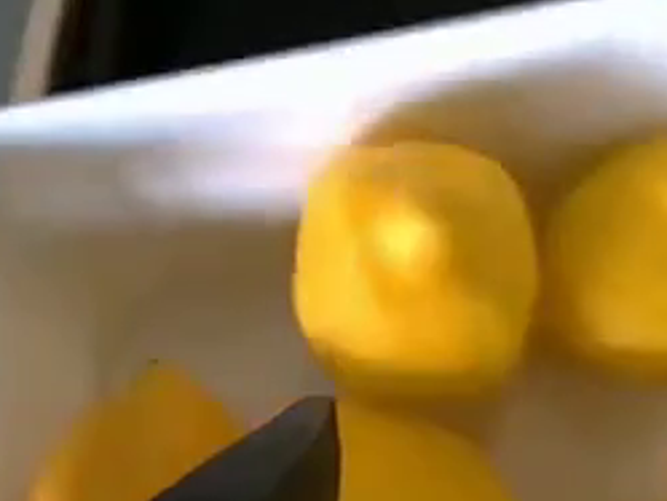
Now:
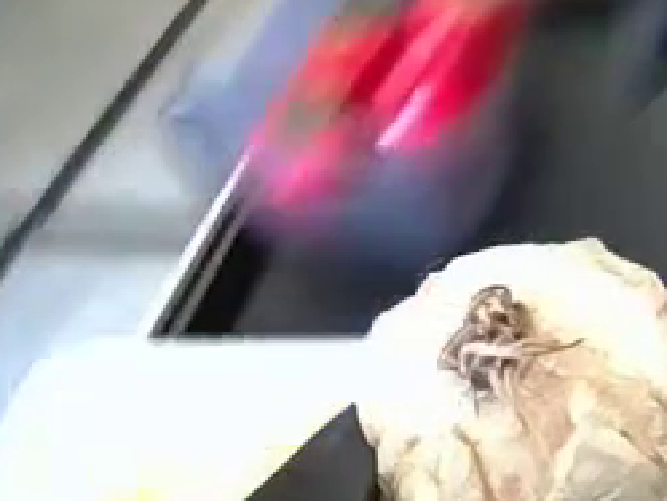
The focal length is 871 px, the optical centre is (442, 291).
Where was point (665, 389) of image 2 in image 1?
moved
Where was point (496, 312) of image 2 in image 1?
moved
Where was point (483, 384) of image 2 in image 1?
moved
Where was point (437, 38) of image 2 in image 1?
out of view
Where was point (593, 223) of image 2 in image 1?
out of view
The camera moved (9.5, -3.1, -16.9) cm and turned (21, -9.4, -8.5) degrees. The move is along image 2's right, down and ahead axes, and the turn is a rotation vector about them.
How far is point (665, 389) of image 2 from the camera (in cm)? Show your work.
Same point in image 1: it moved, so can't triangulate
Estimated depth ≈ 8.3 cm
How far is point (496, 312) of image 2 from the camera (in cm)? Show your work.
Same point in image 1: it moved, so can't triangulate
Estimated depth ≈ 8.8 cm
